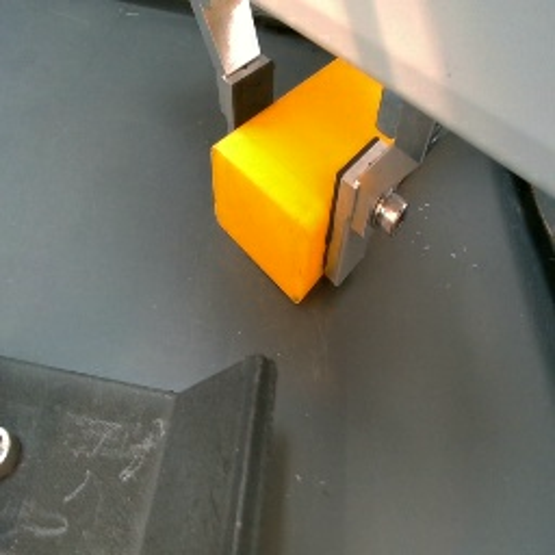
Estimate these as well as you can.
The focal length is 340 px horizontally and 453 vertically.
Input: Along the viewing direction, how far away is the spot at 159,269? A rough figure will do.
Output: 14 centimetres.
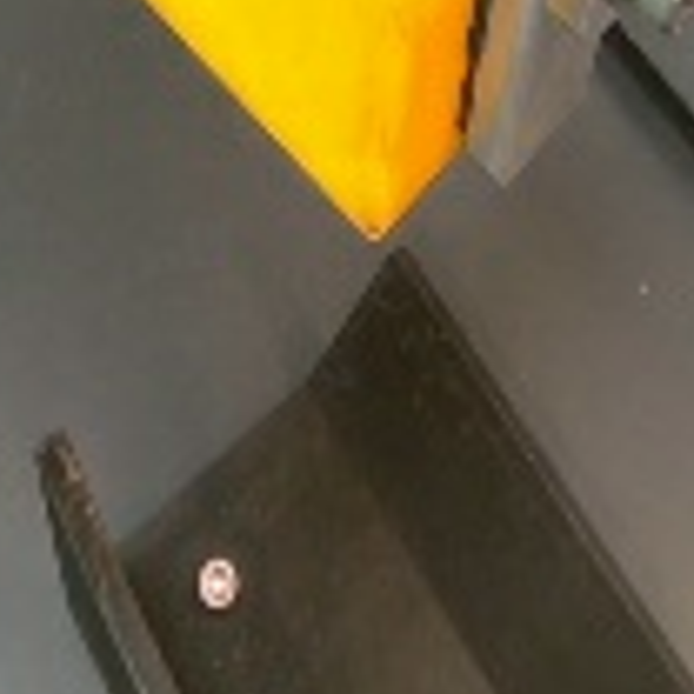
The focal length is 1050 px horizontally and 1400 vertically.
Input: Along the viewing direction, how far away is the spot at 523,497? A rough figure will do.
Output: 27 centimetres.
